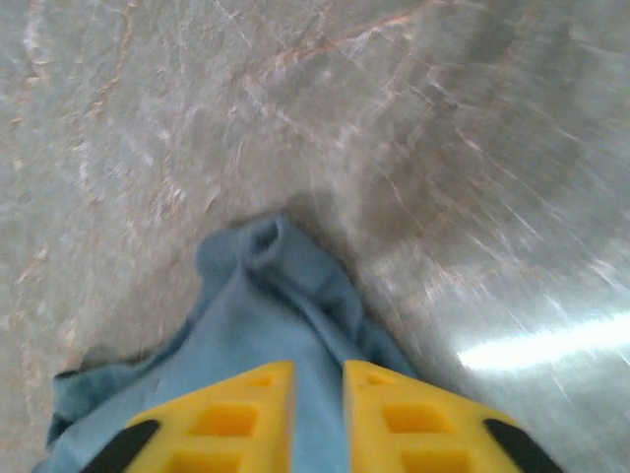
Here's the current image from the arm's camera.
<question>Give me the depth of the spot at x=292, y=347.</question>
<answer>11.7 cm or so.</answer>
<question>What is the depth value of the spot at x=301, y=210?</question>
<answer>Roughly 11.4 cm from the viewpoint.</answer>
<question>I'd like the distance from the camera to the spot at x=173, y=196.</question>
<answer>Depth: 13.1 cm.</answer>
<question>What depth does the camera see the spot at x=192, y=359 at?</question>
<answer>I'd estimate 13.6 cm.</answer>
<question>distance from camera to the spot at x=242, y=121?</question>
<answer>Roughly 10.9 cm from the viewpoint.</answer>
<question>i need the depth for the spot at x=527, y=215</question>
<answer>The depth is 9.0 cm.</answer>
